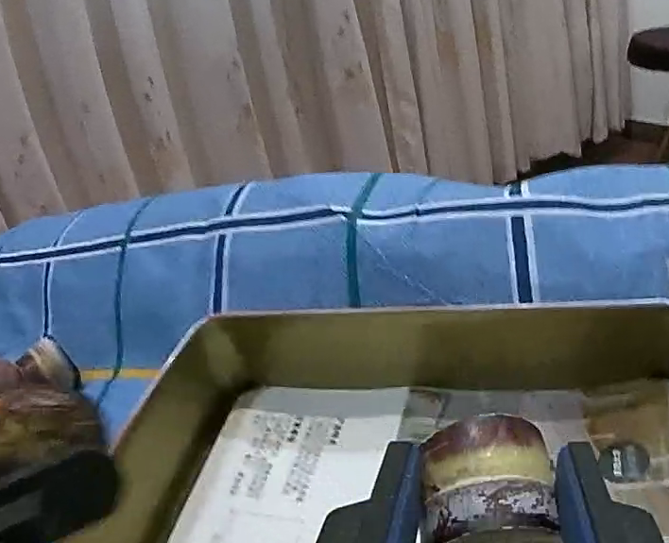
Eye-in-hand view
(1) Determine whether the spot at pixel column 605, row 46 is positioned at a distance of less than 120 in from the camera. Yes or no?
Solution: Yes.
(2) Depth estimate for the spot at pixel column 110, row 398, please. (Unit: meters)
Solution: 0.300 m.
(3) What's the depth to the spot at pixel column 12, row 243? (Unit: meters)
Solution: 0.406 m.
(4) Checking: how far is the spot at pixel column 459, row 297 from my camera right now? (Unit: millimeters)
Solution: 239 mm.
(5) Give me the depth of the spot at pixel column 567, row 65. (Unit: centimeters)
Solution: 183.5 cm.
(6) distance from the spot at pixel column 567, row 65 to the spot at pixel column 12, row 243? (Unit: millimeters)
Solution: 1907 mm.
